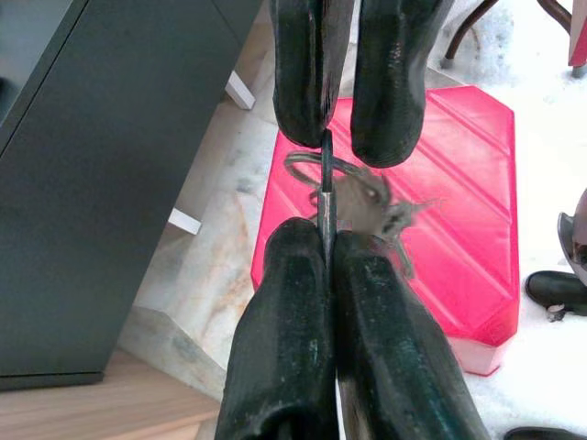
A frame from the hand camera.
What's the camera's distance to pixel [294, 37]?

about 8.1 cm

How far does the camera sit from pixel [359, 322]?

about 6.1 cm

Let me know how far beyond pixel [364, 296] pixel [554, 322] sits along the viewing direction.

about 57.2 cm

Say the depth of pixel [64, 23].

about 53.1 cm

